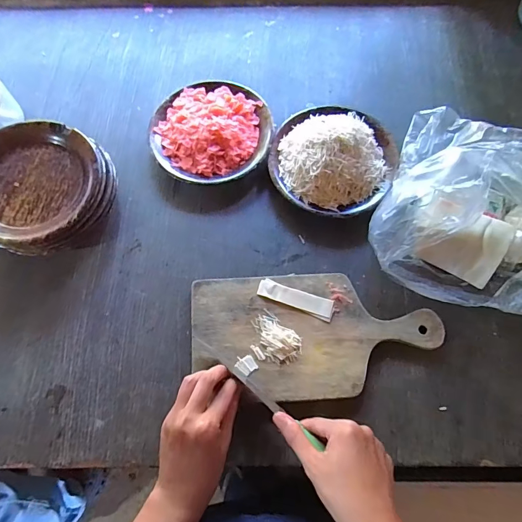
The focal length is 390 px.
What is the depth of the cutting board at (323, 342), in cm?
49.4
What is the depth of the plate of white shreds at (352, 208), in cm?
55.7
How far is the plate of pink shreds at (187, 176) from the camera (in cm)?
59.0
